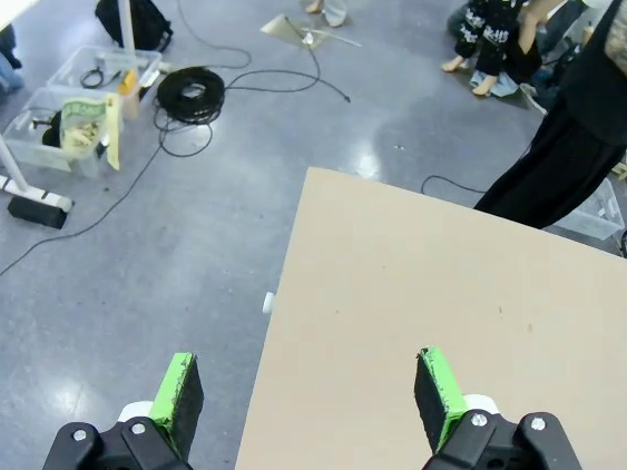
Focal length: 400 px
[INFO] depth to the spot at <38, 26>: 2.30 metres
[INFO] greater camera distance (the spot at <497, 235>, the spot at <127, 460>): the spot at <497, 235>
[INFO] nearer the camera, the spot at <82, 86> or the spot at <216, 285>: the spot at <216, 285>
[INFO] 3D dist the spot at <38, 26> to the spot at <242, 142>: 2.21 metres
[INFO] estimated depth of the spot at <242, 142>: 1.85 metres
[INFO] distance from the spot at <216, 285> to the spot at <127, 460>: 1.43 metres
